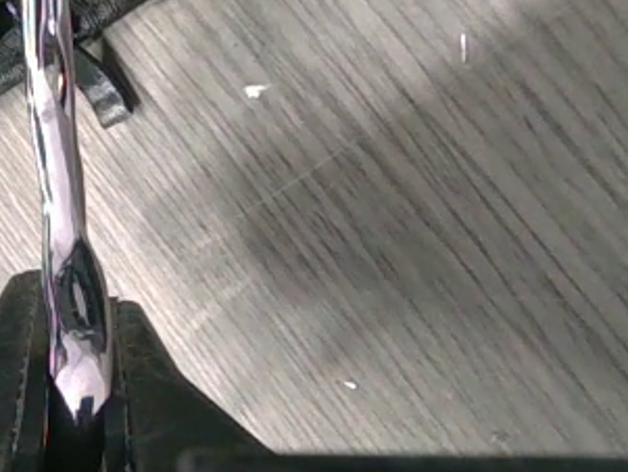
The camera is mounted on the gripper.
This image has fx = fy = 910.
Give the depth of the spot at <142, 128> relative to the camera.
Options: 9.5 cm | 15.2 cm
15.2 cm
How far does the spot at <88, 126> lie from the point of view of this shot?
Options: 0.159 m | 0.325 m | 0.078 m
0.159 m
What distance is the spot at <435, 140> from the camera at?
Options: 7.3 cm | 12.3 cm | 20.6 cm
12.3 cm
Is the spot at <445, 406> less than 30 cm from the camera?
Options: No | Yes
Yes
